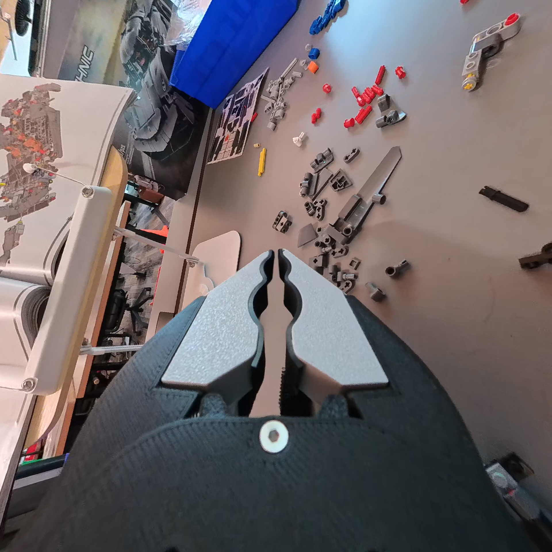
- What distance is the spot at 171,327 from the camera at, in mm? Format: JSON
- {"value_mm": 81}
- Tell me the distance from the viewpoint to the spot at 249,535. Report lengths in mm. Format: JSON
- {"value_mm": 38}
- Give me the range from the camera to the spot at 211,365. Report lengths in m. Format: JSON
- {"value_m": 0.068}
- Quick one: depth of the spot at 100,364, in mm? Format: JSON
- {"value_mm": 1645}
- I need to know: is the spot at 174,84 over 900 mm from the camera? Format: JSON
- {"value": false}
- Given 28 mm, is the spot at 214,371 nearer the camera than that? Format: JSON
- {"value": false}
